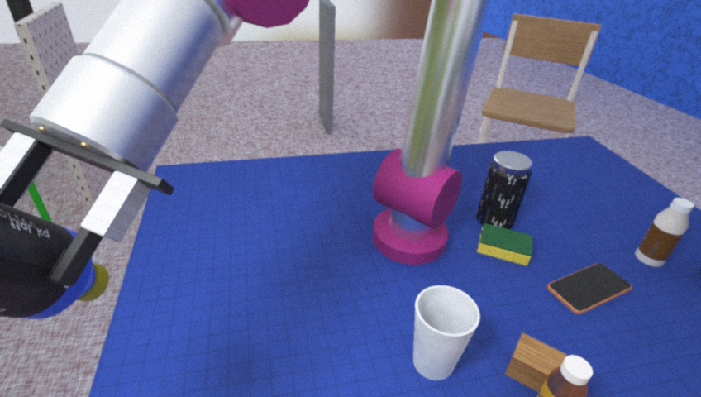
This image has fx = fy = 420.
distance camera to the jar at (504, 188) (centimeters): 78.4
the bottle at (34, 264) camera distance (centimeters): 23.7
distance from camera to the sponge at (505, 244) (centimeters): 76.8
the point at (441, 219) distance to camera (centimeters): 72.6
